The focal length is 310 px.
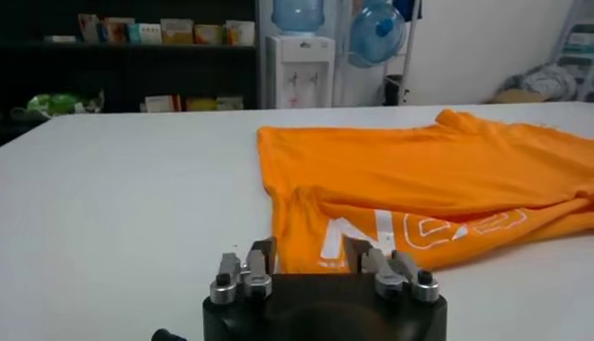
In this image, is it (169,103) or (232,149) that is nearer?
(232,149)

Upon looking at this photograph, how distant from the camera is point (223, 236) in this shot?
0.877 ft

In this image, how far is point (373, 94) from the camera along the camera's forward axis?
1986 millimetres

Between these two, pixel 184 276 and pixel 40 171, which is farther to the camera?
pixel 40 171

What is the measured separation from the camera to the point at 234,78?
5.700ft

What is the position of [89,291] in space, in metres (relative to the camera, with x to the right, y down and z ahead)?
(-0.147, 0.082, 0.210)

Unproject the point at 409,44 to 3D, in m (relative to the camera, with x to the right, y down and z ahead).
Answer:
(0.557, -0.655, 1.534)

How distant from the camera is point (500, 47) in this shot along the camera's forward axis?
2.066 metres

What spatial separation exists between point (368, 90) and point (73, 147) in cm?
179.0

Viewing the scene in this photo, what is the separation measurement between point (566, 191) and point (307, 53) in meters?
1.270

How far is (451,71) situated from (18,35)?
97.18 inches

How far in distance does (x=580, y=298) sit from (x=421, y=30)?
6.659 feet

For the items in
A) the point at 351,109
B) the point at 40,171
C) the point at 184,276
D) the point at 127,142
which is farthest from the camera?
the point at 351,109

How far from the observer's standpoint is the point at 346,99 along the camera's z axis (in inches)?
77.32

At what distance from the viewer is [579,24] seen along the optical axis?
2.064m

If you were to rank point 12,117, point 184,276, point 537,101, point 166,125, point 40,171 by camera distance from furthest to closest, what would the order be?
point 537,101, point 12,117, point 166,125, point 40,171, point 184,276

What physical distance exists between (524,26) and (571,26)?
1.193ft

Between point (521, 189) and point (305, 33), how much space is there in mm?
1355

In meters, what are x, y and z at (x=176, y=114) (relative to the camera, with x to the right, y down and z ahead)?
(-0.236, -0.113, 0.584)

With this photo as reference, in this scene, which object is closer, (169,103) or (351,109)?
(351,109)

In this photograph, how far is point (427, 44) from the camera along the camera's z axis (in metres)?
1.943

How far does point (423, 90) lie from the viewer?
208.2 cm

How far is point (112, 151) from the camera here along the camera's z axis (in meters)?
0.425
